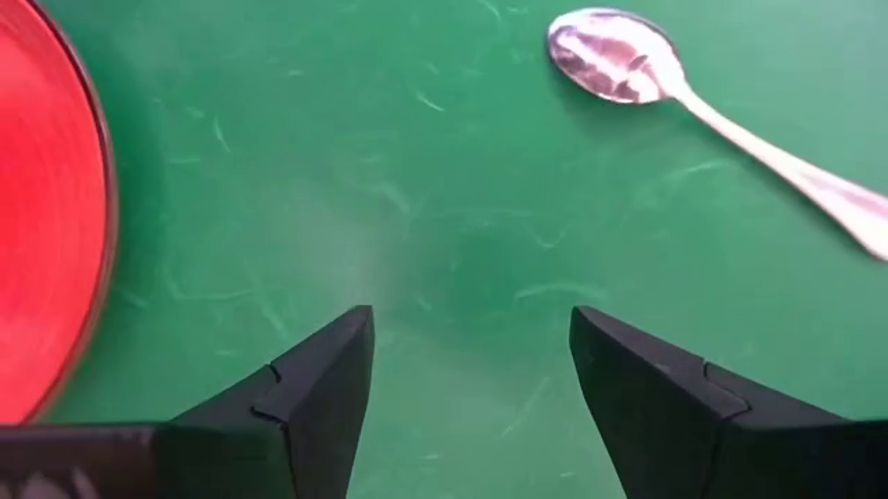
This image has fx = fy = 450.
What is the depth gap between the gripper fingertips and the plate at pixel 49,208, along the approach direction only? Give it in cm. Tell me briefly.
Estimated 11.4 centimeters.
From the wrist camera, does the plate at pixel 49,208 show up left or right of the gripper? Tell me briefly.
Looks like left.
Advance the TCP 7 centimeters along its approach direction: would it remain short of the spoon at pixel 625,63? True or false?
True.
How far is the spoon at pixel 625,63 laterally from where the fingertips are? Give it in cm. Tell me briefly.
Probably 7.1 centimeters right.
